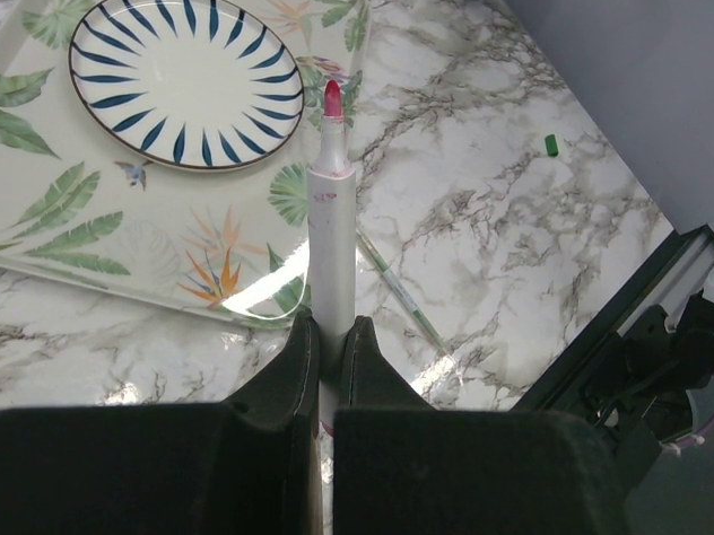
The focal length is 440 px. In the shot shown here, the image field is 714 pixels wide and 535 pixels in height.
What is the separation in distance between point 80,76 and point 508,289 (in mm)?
461

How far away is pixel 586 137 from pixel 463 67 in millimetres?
217

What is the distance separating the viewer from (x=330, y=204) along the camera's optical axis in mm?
103

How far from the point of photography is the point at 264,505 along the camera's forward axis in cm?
5.5

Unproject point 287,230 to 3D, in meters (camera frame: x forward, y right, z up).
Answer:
(0.411, -0.064, 0.034)

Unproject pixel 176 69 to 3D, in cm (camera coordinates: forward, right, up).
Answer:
(41.3, -16.9, 18.6)

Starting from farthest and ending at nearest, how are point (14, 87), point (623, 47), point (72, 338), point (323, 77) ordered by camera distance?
point (623, 47) → point (323, 77) → point (14, 87) → point (72, 338)

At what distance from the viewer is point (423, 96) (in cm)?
54.7

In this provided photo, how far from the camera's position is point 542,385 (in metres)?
0.468

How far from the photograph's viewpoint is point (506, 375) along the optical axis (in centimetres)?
45.5

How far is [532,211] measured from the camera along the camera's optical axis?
55.1cm

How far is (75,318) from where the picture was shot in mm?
327

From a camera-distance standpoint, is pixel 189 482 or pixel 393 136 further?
pixel 393 136

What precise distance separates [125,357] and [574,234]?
524mm

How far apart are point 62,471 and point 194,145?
0.400 m

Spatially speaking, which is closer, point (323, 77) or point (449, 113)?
point (323, 77)

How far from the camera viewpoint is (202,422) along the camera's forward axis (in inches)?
1.40

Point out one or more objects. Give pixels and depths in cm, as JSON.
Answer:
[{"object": "leaf-pattern tray", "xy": [62, 238], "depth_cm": 33.9}, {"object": "white pen", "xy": [332, 221], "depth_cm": 10.6}]
